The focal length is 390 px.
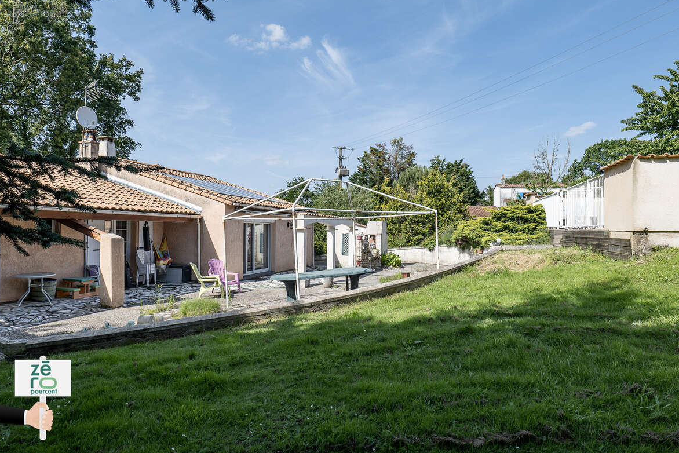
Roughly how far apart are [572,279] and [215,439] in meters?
8.01

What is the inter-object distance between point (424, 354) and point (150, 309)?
679 cm

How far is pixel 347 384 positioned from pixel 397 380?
495 millimetres

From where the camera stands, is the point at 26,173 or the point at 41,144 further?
the point at 41,144

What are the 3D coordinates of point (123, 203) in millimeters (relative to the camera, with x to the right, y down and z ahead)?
(-6610, -719, 11808)

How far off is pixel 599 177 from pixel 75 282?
15.4 m

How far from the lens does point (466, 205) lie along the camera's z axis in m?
26.2

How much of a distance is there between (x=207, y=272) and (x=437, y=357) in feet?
36.4

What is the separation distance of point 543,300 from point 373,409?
503cm

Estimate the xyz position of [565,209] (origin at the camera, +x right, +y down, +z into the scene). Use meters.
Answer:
(7.82, -0.57, 13.34)

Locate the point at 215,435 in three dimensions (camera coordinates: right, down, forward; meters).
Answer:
(-0.93, 1.56, 2.88)

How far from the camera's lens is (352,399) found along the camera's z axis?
11.1ft

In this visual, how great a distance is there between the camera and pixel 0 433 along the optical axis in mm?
2937

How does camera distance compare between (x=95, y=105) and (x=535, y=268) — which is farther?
(x=95, y=105)

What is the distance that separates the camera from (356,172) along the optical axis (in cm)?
4273

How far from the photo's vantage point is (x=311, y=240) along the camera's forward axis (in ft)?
65.0

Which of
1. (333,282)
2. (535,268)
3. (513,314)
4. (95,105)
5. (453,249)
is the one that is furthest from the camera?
(95,105)

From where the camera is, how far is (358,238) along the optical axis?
1869 centimetres

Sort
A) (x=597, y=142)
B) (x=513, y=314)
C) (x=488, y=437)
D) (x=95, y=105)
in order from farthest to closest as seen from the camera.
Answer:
(x=597, y=142) > (x=95, y=105) > (x=513, y=314) > (x=488, y=437)

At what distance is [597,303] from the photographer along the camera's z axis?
6477 millimetres

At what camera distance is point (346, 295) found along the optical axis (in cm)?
826

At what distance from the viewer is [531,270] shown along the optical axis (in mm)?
9981

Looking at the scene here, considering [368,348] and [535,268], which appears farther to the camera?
[535,268]
